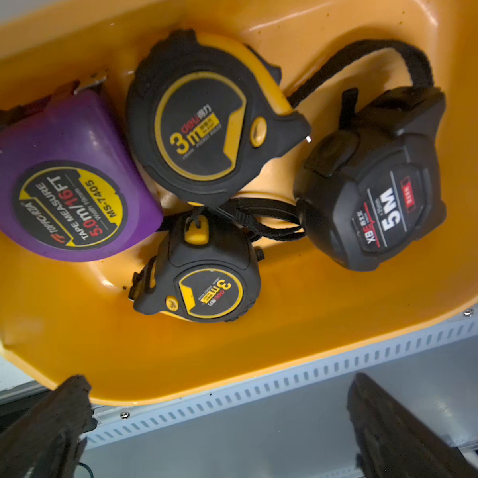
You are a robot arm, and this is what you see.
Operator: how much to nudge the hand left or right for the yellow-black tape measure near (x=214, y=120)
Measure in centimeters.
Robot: 0.2 centimetres left
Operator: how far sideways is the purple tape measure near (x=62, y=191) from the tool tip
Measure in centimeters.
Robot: 6.4 centimetres left
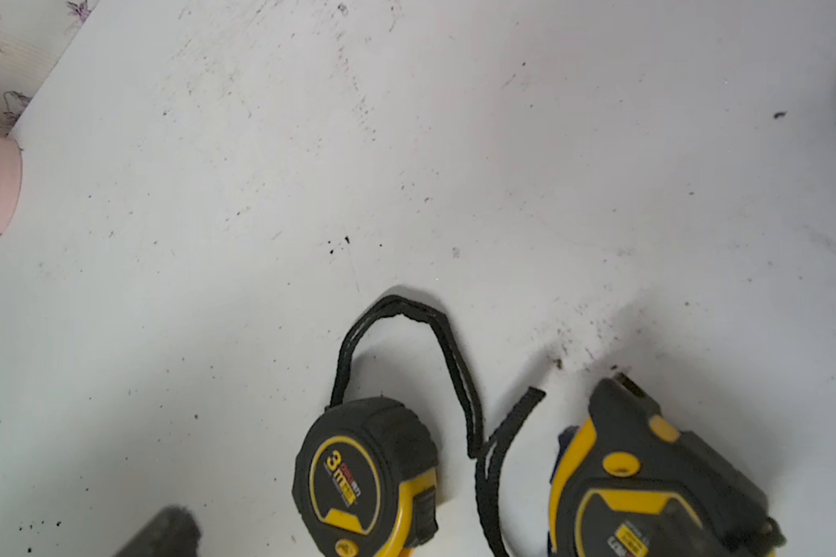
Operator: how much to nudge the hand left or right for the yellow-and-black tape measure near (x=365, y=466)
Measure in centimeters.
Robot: 2.0 centimetres left
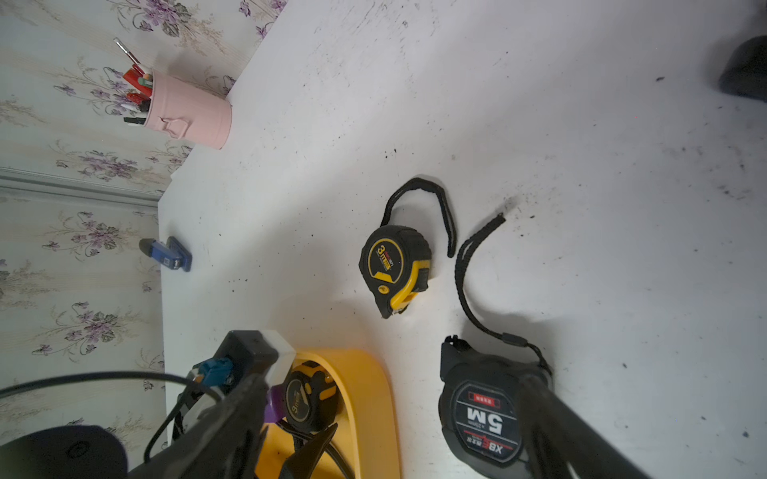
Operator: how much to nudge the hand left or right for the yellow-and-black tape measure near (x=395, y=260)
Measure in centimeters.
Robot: 0.6 centimetres right
